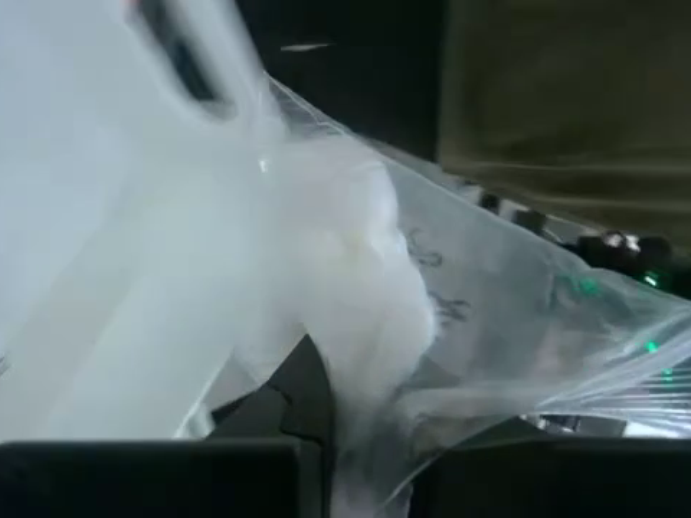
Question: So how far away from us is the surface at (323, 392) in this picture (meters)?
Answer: About 0.072 metres.

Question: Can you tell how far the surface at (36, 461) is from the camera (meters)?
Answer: Roughly 0.033 metres.

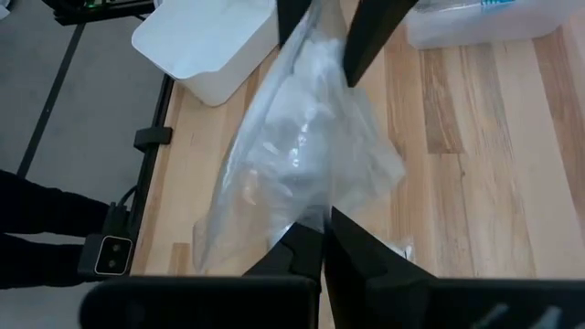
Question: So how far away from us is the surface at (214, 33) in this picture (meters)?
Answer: About 0.460 metres.

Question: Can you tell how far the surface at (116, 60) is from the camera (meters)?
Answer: Roughly 1.675 metres.

